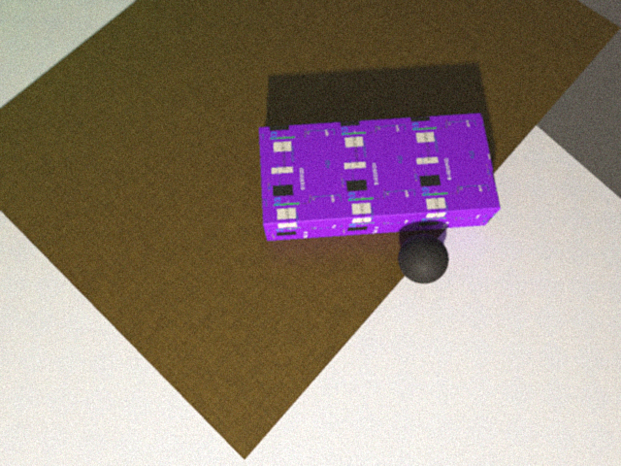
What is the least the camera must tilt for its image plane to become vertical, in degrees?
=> 71°.
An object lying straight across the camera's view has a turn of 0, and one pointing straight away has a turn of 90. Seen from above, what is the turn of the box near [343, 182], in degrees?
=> 4°.
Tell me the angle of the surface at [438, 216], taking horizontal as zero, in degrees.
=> 89°.
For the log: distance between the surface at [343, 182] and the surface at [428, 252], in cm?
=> 8.6 cm.
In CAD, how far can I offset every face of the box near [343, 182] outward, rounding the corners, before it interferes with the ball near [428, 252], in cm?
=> 1.1 cm.
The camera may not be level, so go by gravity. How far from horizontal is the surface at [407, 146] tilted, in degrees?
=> 0°.
